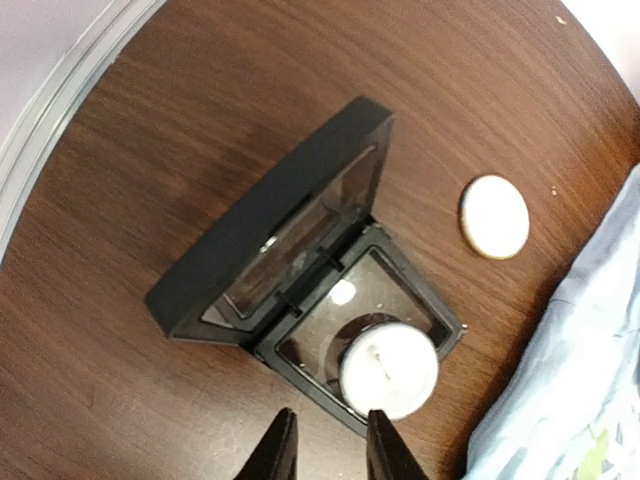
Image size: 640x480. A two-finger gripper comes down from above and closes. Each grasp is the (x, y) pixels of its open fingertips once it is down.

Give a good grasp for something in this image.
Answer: [[266, 391], [413, 236]]

